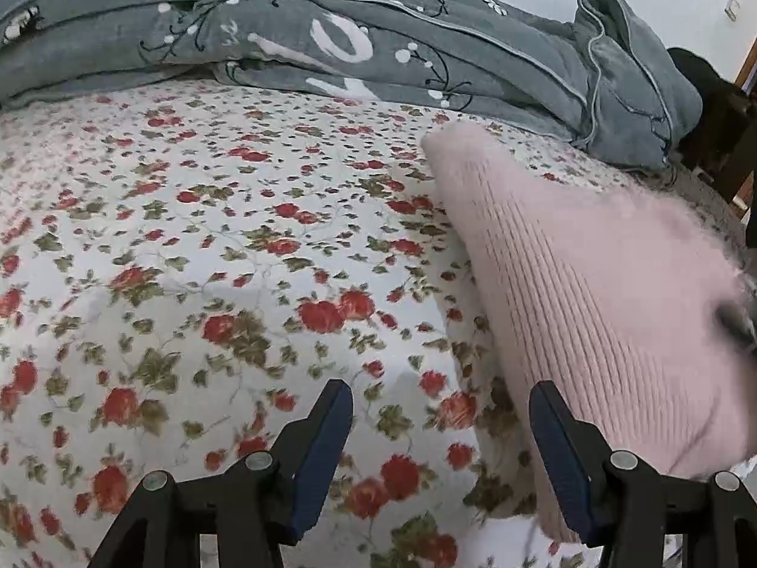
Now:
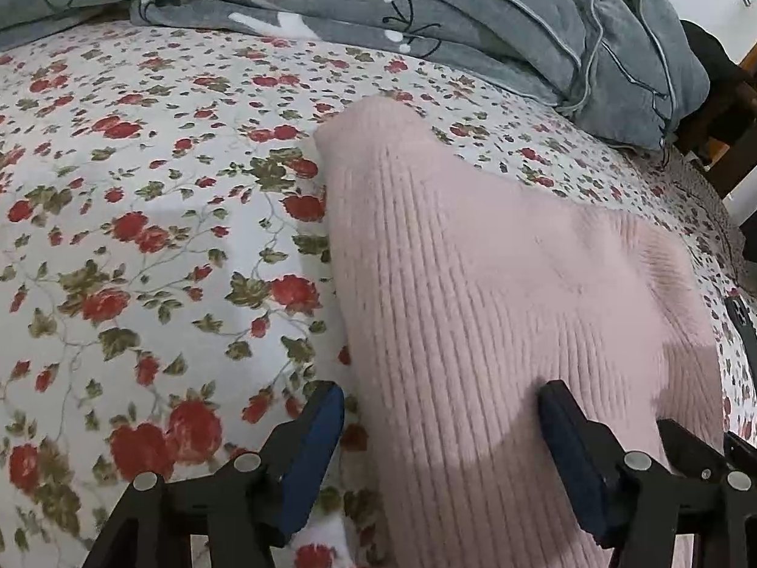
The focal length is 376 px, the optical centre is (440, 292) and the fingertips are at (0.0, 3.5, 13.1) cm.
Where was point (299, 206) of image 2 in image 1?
[398, 206]
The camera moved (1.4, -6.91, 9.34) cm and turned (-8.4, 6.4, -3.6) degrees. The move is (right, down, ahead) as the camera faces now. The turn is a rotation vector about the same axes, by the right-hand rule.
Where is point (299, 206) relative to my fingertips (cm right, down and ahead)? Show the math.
Same point in image 1: (398, 206)
Lens distortion: small
Without the rotation = (398, 206) rotated by (8.4, -6.4, 3.6) degrees = (359, 139)
Parallax in y = 139 - 206 = -67 px
Pixels from centre = 139 - 292 = -153 px
Depth = (focal length * move down - pixels from centre * move ahead) / parallax = (376 * (-6.91) - (-153) * 9.34) / (-67) = (-2598.16 - (-1429.02)) / (-67) = -1169.14 / (-67) = 17.4 cm
Right of the camera ~ -7.1 cm
Down from the camera ~ -4.3 cm
From the fingertips = (right, down, depth) - fingertips = (-7.1, -4.3, 17.4) - (0.0, 3.5, 13.1) = (-7.1, -7.8, 4.3) cm
Is that point where the fingertips would close? no
